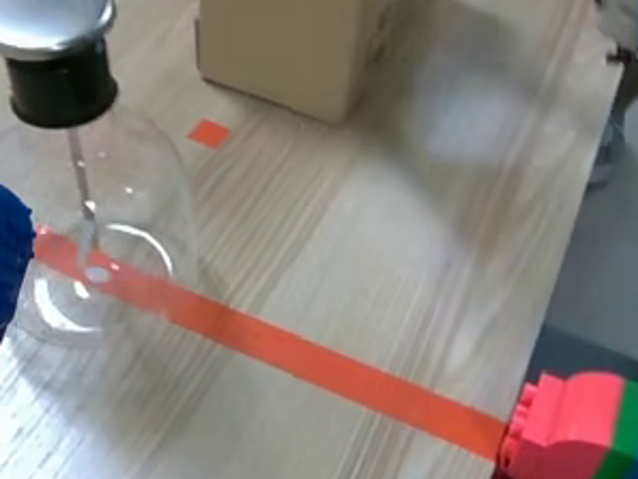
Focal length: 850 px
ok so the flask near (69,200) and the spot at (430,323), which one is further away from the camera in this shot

The spot at (430,323)

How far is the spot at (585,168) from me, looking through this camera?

486 mm

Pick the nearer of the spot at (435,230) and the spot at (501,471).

The spot at (501,471)

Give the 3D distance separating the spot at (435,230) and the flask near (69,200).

195 mm

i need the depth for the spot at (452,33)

571 mm

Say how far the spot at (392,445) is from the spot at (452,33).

316 mm

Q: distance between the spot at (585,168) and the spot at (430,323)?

153 mm

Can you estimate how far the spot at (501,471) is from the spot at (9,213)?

287 mm

